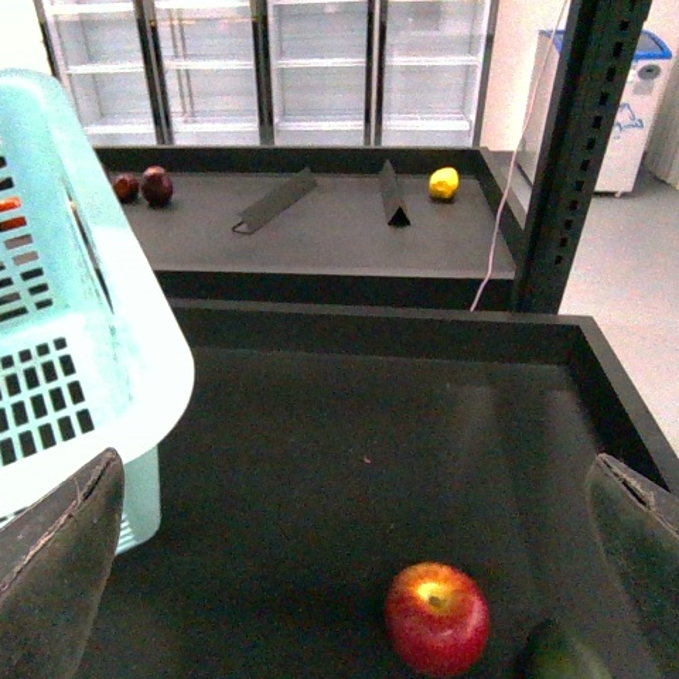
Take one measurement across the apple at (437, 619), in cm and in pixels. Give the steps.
Physical size: about 8.1 cm
Edges: (385, 619), (490, 619)
Size in pixels = 490 - 385 = 105 px
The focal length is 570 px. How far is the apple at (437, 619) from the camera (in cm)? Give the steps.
Distance from the camera = focal length * physical size / size in pixels = 570 * 8.1 / 105 = 44.0 cm
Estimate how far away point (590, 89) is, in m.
0.616
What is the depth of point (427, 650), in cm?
42.1
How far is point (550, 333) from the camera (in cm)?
76.6
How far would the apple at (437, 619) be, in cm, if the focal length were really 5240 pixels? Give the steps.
Distance from the camera = focal length * physical size / size in pixels = 5240 * 8.1 / 105 = 404.2 cm
